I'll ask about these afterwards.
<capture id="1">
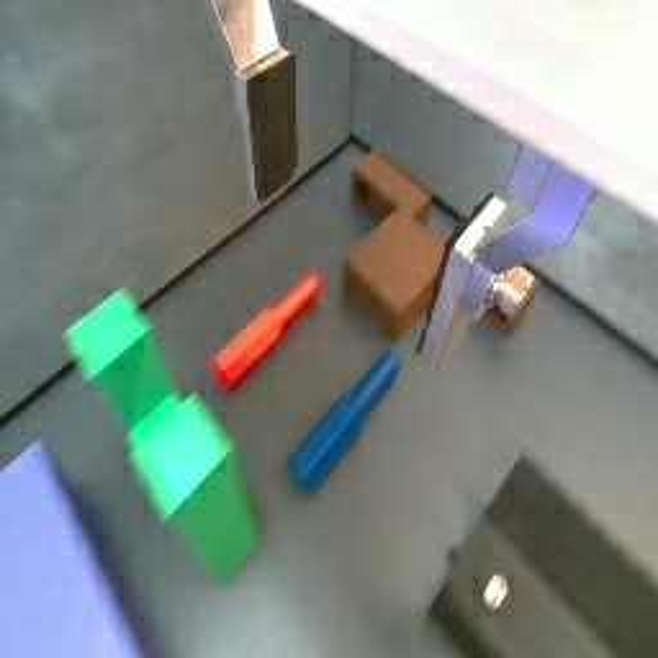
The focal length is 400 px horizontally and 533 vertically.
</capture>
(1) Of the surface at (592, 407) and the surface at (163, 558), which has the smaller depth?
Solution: surface at (163, 558)
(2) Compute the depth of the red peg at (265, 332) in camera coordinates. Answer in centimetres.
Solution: 30.7
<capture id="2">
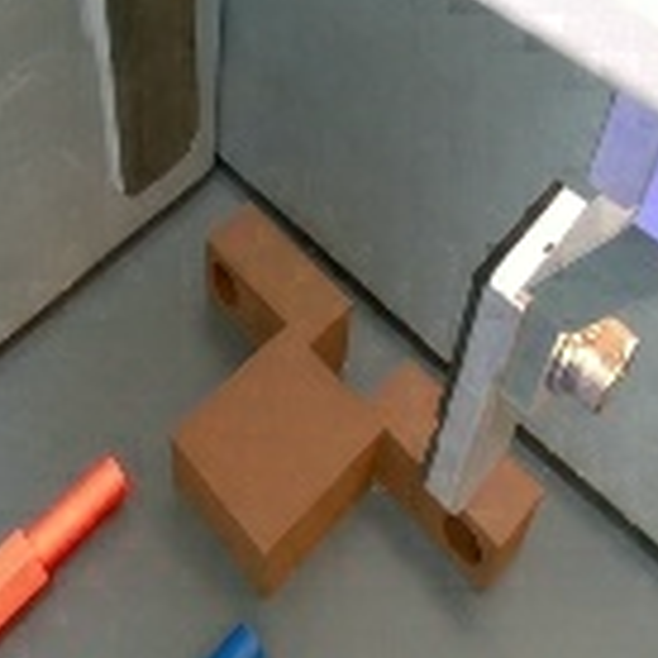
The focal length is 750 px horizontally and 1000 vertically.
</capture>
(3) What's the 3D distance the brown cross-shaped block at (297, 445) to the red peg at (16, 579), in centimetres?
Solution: 12.1
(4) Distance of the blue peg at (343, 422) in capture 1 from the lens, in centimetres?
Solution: 26.9
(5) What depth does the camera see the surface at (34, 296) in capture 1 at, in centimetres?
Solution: 29.3
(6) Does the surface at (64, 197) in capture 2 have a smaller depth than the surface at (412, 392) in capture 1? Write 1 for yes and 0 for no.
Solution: 0
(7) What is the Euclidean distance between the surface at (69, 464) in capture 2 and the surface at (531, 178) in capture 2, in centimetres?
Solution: 22.3
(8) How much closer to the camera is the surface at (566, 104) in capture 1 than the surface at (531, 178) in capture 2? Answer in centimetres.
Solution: 27.0
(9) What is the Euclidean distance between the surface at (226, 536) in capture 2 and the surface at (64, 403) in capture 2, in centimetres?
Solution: 10.1
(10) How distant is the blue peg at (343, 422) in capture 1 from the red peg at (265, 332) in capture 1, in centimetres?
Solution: 8.2
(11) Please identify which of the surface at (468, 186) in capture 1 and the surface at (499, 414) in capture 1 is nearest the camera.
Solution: surface at (499, 414) in capture 1
